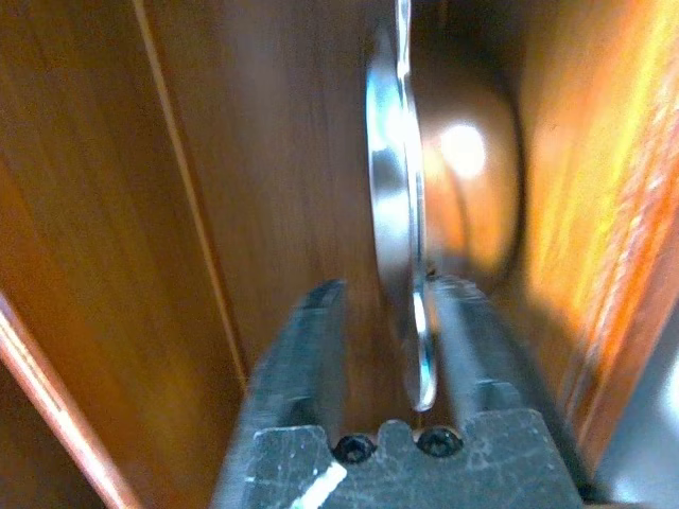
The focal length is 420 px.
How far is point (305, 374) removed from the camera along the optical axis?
0.080 m

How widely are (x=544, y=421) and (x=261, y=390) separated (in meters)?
0.049

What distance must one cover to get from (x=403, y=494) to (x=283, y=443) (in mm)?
19

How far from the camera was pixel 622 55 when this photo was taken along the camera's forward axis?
3.30 inches

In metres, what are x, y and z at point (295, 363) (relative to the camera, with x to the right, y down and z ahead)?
(-0.008, 0.022, 0.083)

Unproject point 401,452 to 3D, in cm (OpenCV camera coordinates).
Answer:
(1.0, 3.0, 6.3)

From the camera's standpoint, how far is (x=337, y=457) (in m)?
0.064

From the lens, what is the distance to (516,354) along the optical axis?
0.083 meters

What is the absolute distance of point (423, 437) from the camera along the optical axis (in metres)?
0.068

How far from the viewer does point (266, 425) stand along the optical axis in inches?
2.81

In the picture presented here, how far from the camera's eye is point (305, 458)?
62 millimetres

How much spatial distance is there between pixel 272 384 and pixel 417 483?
0.032m

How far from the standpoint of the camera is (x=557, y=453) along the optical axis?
0.201ft

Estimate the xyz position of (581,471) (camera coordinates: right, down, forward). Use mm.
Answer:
(37, 33, 62)

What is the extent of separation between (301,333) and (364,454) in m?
0.033

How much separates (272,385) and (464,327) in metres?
0.043

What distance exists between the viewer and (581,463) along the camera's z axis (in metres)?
0.063

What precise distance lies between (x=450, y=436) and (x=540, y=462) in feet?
0.043
